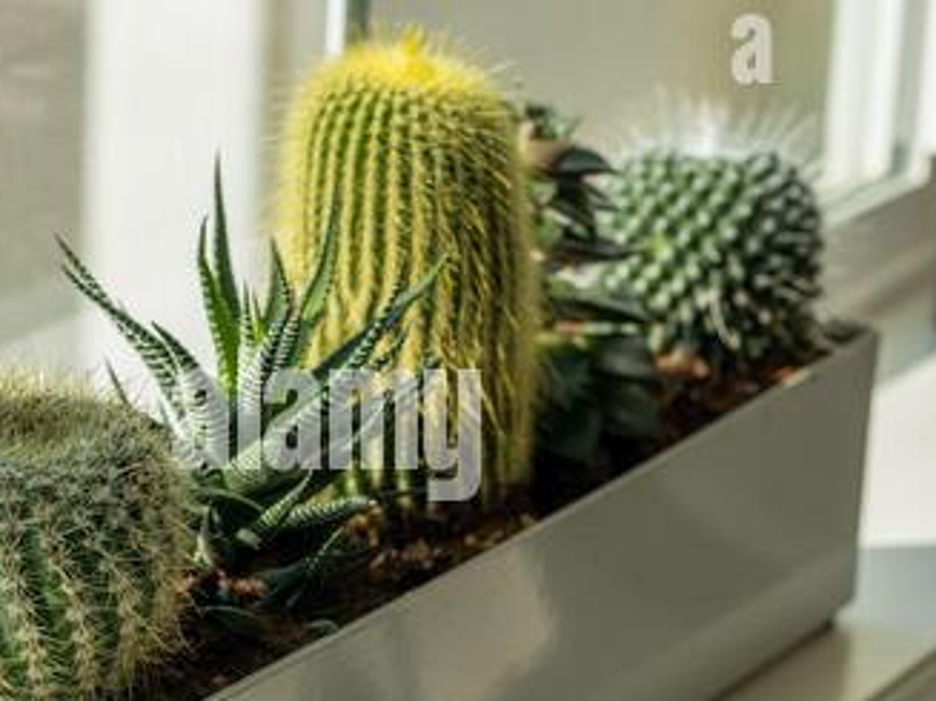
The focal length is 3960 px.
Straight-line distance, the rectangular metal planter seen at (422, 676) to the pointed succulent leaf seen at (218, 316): 12 cm.
